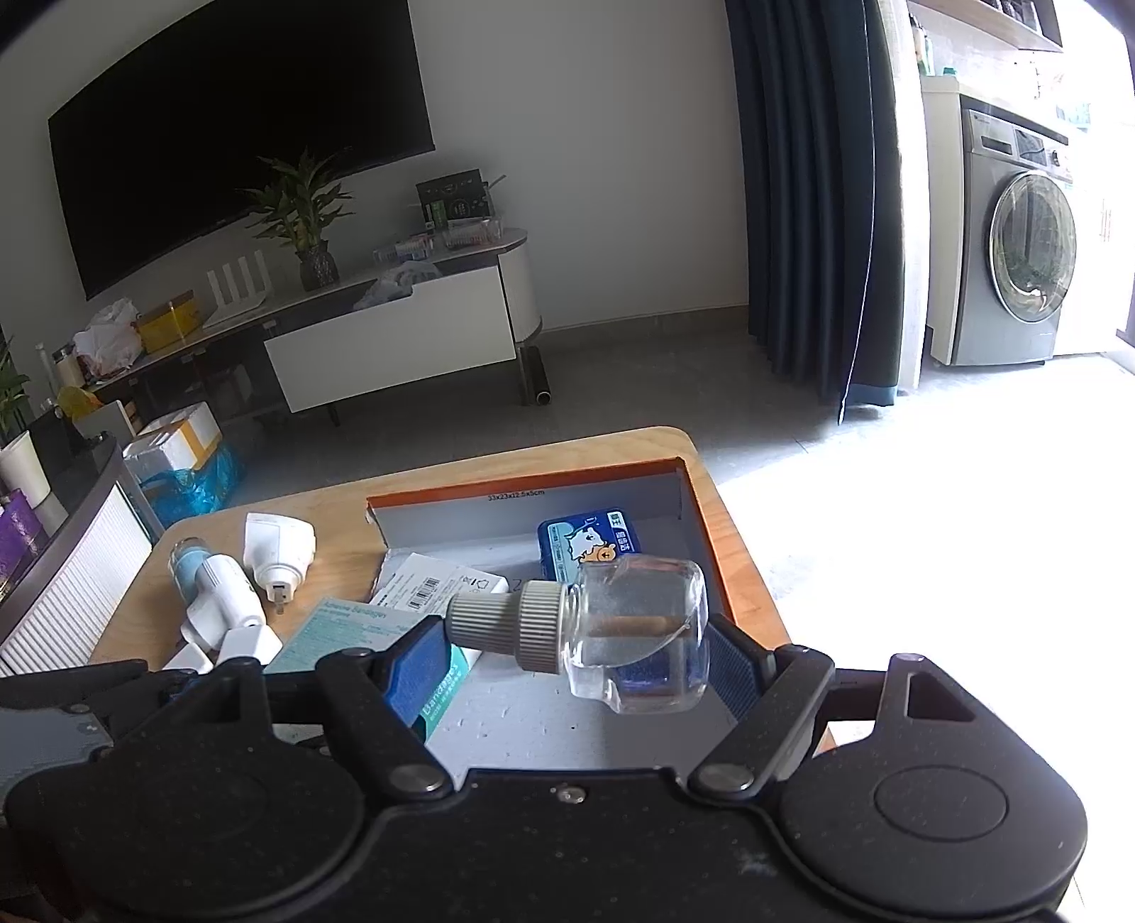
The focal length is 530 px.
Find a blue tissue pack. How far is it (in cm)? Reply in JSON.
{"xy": [604, 533], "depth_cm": 31.1}
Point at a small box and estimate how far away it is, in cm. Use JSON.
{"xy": [175, 319], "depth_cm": 119.0}
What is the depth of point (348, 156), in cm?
113.0
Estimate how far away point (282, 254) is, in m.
1.275
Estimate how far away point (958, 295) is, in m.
1.104
